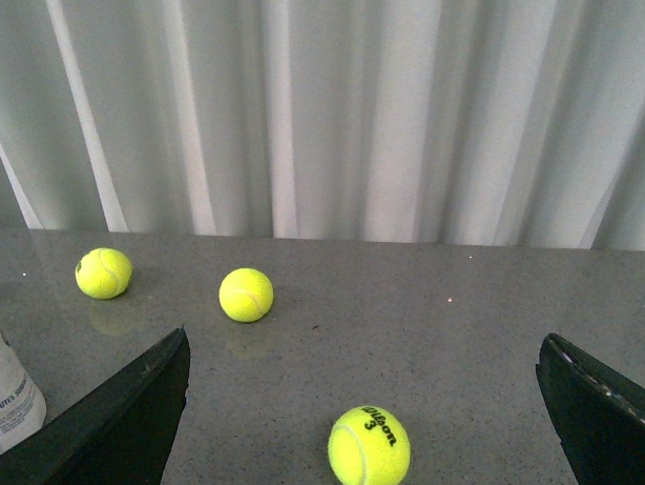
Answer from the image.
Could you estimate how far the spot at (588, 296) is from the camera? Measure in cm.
60

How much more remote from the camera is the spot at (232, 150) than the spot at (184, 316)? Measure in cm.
13

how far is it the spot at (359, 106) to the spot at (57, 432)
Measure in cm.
63

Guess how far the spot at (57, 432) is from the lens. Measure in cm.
6

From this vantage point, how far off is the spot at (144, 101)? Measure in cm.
65

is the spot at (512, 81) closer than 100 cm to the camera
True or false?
true

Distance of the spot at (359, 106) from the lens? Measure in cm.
64

